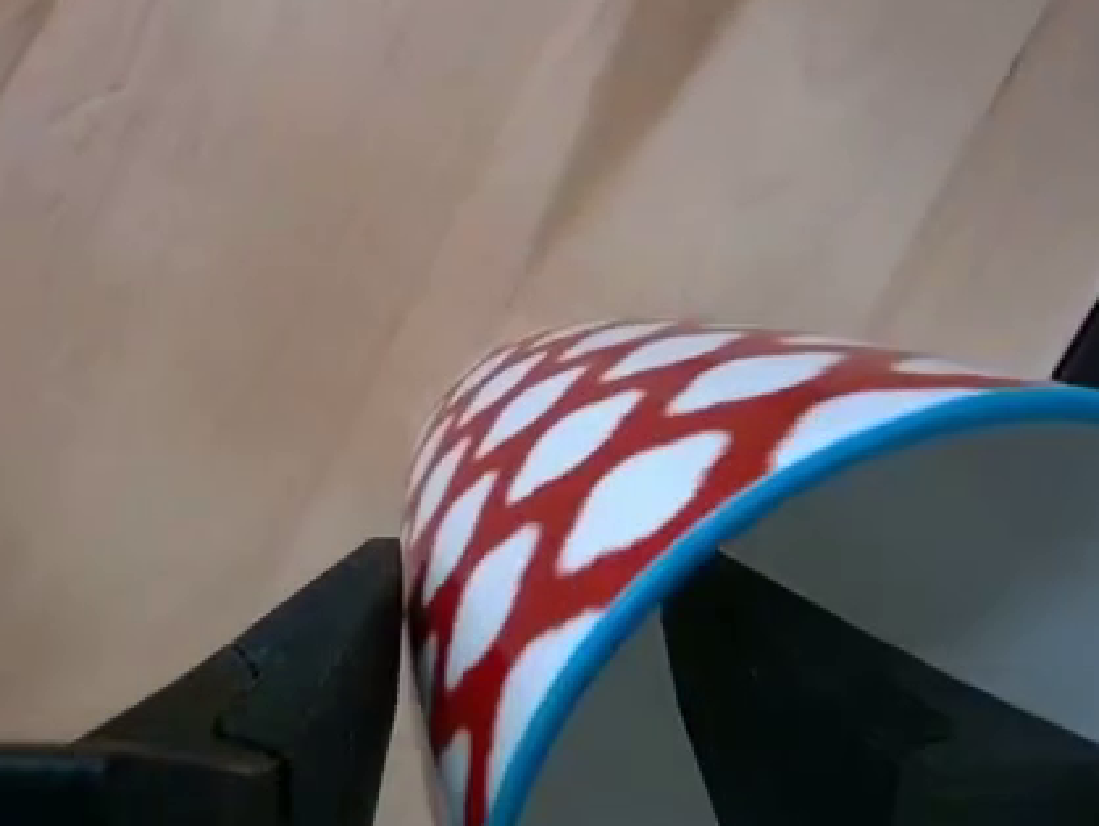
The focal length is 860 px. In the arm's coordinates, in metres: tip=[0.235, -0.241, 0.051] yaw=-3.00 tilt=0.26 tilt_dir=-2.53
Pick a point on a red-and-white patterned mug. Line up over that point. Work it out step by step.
Red-and-white patterned mug: at (782, 477)
Spot straight below the gripper: (449, 460)
Error right in the picture ≈ 0.005 m
Error up in the picture ≈ 0.025 m
Picture right, in the arm's axes = (cos(yaw), sin(yaw)) = (cos(-3.00), sin(-3.00)) = (-0.990, -0.141)
Picture up, in the arm's axes = (-sin(yaw), cos(yaw)) = (0.141, -0.990)
Move = error right × picture right + error up × picture up = 0.005 × (-0.990, -0.141) + 0.025 × (0.141, -0.990) = (-0.001, -0.025) m
New position = tip + move = (0.235, -0.241) + (-0.001, -0.025) = (0.234, -0.266) m
Distance to move = √((-0.001)² + (-0.025)²) = 0.025 m
Lined up already (within 0.02 m)? 0.025 ≥ 0.02, so no
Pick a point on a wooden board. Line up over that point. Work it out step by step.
Wooden board: at (272, 169)
Spot straight below the gripper: (449, 460)
Error right in the picture ≈ -0.032 m
Error up in the picture ≈ 0.054 m
Picture right, in the arm's axes = (cos(yaw), sin(yaw)) = (cos(-3.00), sin(-3.00)) = (-0.990, -0.141)
Picture up, in the arm's axes = (-sin(yaw), cos(yaw)) = (0.141, -0.990)
Move = error right × picture right + error up × picture up = -0.032 × (-0.990, -0.141) + 0.054 × (0.141, -0.990) = (0.039, -0.049) m
New position = tip + move = (0.235, -0.241) + (0.039, -0.049) = (0.274, -0.290) m
Distance to move = √(0.039² + (-0.049)²) = 0.063 m
Lined up already (within 0.02 m)? 0.063 ≥ 0.02, so no
